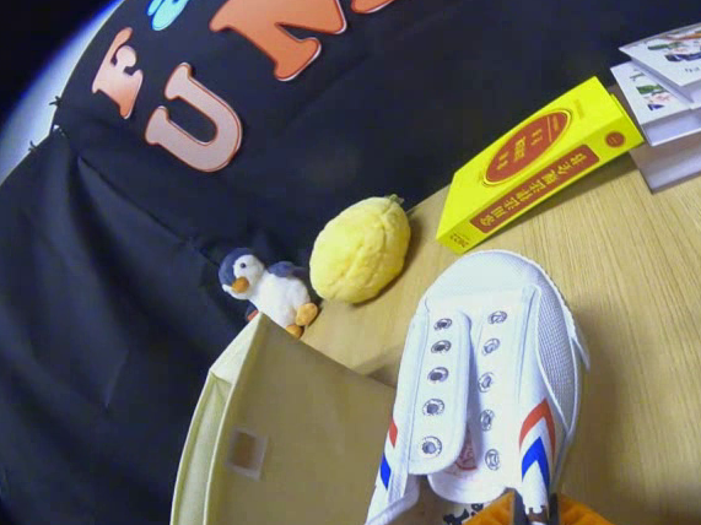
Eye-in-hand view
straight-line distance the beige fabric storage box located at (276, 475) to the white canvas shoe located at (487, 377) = 8.6 inches.
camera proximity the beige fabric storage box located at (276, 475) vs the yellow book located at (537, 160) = The beige fabric storage box.
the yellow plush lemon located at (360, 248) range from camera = 22.0 inches.
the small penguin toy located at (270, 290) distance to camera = 31.2 inches.
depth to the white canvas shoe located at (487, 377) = 5.7 inches.
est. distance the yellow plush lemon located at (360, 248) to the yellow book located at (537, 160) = 10.6 inches.
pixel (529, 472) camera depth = 4.1 inches.
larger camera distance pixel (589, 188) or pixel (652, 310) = Pixel (589, 188).
